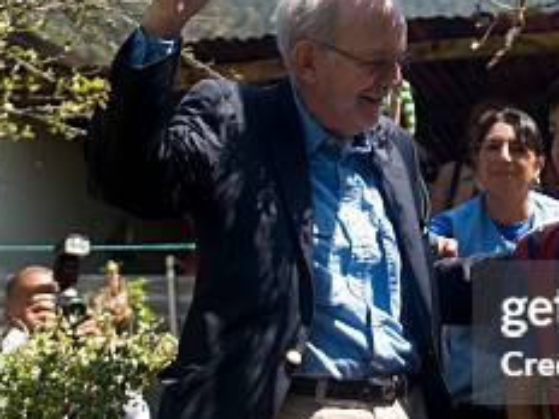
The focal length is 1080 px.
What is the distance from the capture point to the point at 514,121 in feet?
11.4

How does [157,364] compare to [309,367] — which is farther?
[157,364]

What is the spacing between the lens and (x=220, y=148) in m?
2.29

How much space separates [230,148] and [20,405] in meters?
1.04

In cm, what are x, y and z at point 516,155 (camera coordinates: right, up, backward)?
(77, 17, -343)

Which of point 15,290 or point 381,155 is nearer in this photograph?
point 381,155

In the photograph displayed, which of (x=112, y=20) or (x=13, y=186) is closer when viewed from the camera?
(x=112, y=20)

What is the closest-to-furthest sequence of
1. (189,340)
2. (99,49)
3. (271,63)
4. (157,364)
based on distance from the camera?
1. (189,340)
2. (157,364)
3. (99,49)
4. (271,63)

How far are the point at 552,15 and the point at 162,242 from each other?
514cm

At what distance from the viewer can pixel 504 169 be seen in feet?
11.2

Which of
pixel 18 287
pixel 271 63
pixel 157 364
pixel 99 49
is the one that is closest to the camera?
pixel 157 364

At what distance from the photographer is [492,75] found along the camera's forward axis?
27.0 ft

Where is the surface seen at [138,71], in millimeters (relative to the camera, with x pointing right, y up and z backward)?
(-270, 268, -2084)

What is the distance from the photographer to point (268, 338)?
215 centimetres

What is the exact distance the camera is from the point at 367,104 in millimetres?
2369

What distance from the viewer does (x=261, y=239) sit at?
2230 millimetres

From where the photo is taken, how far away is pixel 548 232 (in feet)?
7.78

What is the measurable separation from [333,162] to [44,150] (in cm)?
869

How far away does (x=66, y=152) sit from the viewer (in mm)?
11039

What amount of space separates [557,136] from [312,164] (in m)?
0.54

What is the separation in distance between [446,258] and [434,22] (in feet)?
14.1

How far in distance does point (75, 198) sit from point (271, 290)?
29.9 feet

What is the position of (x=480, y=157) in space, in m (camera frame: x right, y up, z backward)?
(0.66, 0.17, -3.47)
